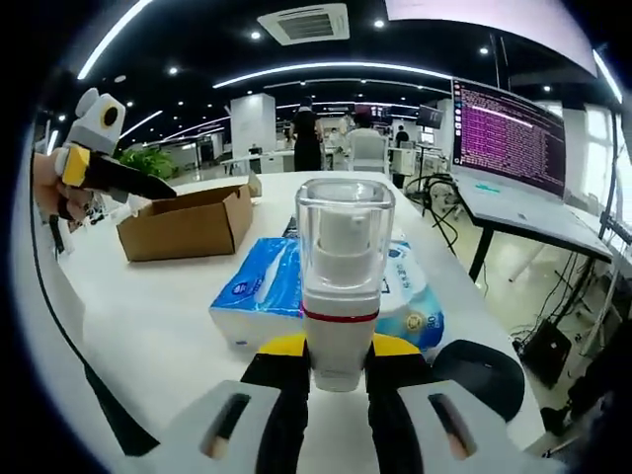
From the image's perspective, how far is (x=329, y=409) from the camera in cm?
12.0

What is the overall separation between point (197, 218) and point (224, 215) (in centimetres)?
5.3

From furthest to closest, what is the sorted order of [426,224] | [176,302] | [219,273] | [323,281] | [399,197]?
[399,197]
[426,224]
[219,273]
[176,302]
[323,281]

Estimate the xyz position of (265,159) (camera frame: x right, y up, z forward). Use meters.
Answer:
(-1.103, 1.344, 3.079)

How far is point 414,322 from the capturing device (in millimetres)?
145

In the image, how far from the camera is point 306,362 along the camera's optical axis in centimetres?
7.7

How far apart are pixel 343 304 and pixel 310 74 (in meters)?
5.47

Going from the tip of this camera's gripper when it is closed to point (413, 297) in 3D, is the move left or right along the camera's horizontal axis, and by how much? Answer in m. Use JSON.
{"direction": "right", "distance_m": 0.052}

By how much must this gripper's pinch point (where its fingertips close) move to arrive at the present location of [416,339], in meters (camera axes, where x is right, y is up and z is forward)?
(0.056, -0.024, 0.018)

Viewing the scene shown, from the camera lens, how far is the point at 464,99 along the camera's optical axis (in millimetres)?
314

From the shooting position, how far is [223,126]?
472.1 centimetres

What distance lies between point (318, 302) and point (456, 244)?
227.0 centimetres

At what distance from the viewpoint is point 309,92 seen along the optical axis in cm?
491.7

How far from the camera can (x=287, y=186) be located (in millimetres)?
780

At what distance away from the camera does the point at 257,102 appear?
4469 millimetres

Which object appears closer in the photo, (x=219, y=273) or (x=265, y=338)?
(x=265, y=338)

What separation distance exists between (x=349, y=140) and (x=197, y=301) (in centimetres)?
249.1

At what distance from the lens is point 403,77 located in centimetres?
362.7

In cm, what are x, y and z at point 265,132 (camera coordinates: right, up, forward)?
(-189.1, 305.0, 502.4)

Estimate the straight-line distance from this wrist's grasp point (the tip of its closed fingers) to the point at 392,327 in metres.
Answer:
0.04

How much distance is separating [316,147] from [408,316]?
291.2cm

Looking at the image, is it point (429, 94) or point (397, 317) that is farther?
point (429, 94)

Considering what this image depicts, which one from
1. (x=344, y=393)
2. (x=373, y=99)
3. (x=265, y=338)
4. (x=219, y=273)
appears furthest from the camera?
(x=373, y=99)

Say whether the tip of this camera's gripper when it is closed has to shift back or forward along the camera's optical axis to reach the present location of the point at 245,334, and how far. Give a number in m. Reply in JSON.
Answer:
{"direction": "forward", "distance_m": 0.029}

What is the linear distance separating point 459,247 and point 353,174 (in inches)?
60.24

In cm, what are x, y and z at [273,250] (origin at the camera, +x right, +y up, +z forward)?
(-6.9, -1.0, 23.4)

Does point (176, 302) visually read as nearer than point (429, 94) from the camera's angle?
Yes
